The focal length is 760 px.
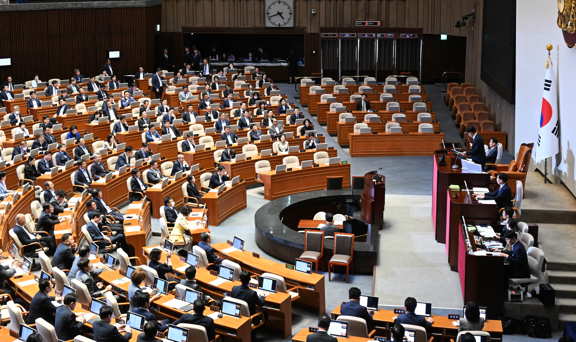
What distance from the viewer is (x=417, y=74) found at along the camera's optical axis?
1306 inches

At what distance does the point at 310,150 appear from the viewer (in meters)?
19.6

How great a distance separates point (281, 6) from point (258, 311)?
23848mm

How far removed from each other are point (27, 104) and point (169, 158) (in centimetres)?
613

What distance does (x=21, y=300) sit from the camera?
1083 cm

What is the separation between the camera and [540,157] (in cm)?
1518

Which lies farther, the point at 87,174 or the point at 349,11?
the point at 349,11

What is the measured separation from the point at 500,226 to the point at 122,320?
6.23 meters

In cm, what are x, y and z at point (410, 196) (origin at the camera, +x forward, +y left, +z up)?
(1706, -275, -57)

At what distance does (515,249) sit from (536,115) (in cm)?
622

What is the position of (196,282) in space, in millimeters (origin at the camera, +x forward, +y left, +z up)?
(10758, 1305, -1585)

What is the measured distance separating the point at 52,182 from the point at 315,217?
18.0ft

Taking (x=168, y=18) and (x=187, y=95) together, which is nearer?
(x=187, y=95)

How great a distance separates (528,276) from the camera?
10929mm

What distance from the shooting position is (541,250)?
36.9 ft

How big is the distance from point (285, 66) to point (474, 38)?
919 centimetres

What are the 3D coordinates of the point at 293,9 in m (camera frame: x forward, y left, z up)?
(32.74, -0.25, 6.95)

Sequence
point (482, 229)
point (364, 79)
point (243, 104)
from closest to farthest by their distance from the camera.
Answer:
point (482, 229) < point (243, 104) < point (364, 79)

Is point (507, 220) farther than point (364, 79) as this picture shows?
No

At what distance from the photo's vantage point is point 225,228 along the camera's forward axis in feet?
52.0

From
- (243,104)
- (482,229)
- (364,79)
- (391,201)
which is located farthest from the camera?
(364,79)

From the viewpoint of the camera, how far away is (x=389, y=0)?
32422 mm

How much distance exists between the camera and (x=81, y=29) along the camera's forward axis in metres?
29.6
